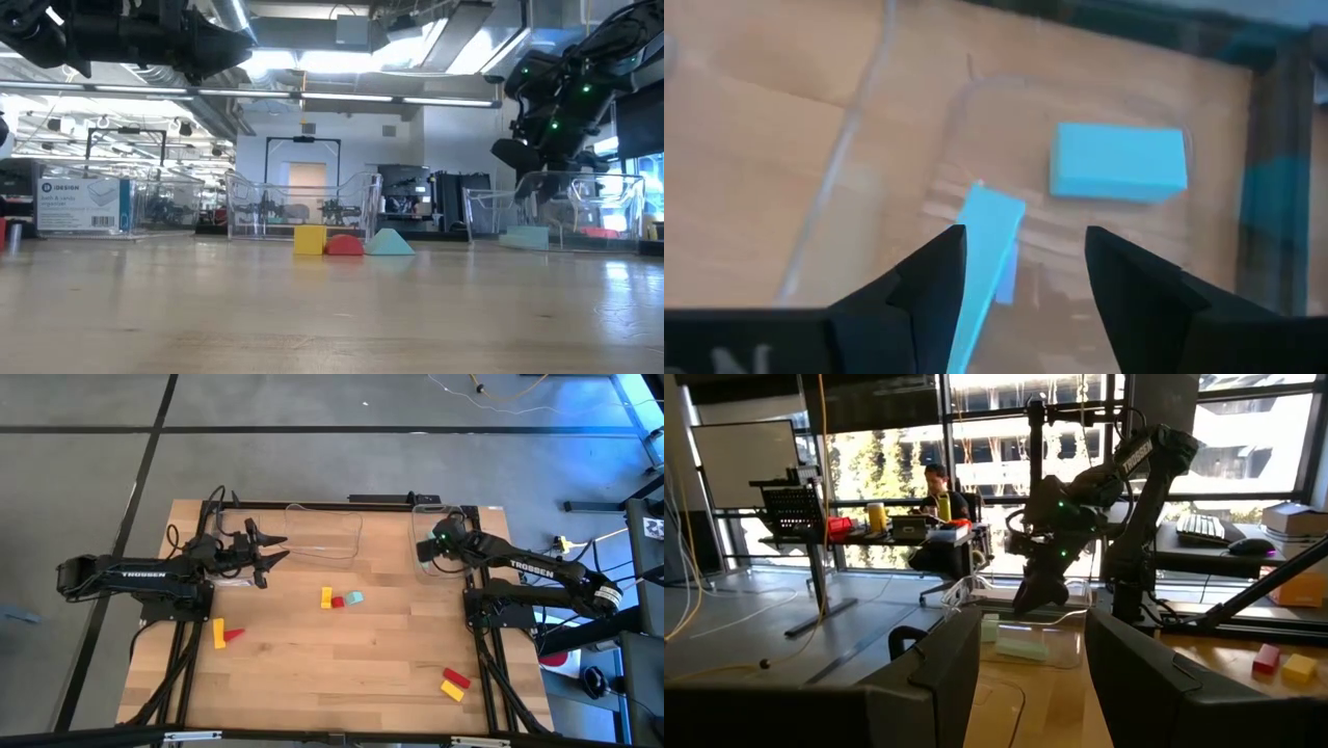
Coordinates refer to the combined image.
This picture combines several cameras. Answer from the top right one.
(1) what sideways move puts the gripper in line with the teal block near x=1118, y=161?
[1] 5.2 cm to the left
[2] 5.2 cm to the right
Solution: [2]
(2) remaining gripper advance to the teal block near x=1118, y=161?
[1] 6.7 cm
[2] 12.6 cm
Solution: [1]
